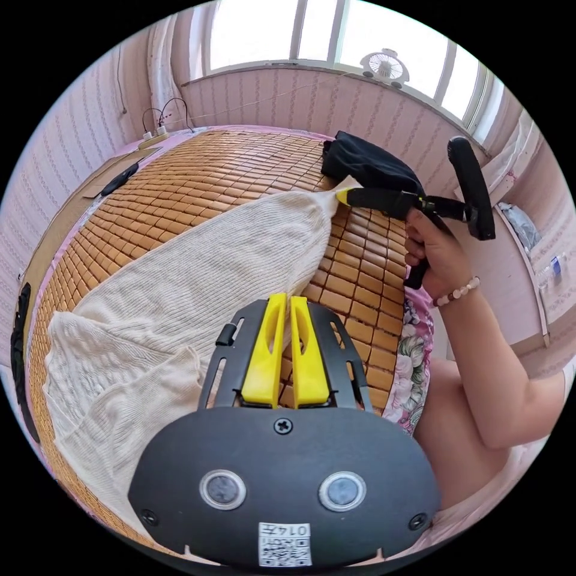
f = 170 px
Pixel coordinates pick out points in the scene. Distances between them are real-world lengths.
[request] The spot at pixel [317, 381] and the spot at pixel [201, 167]: distance?
[reply] Somewhere around 52.1 cm.
[request] Depth of the bamboo mat near [198, 180] from the viewer?
[reply] Roughly 31.1 cm.
[request] The spot at pixel [227, 440]: less than 2 cm from camera?
[reply] no
[request] Depth reading at the spot at pixel [201, 167]?
[reply] Around 33.6 cm.
[request] Depth to the spot at pixel [317, 381], please.
[reply] I'd estimate 6.6 cm.
[request] Can you tell me whether the spot at pixel [218, 299] or the spot at pixel [404, 287] is closer to the camera?
[reply] That's the spot at pixel [218, 299].
[request] How far is it from the spot at pixel [227, 440] over to the bamboo mat near [198, 180]?
[reply] They're about 46.0 cm apart.
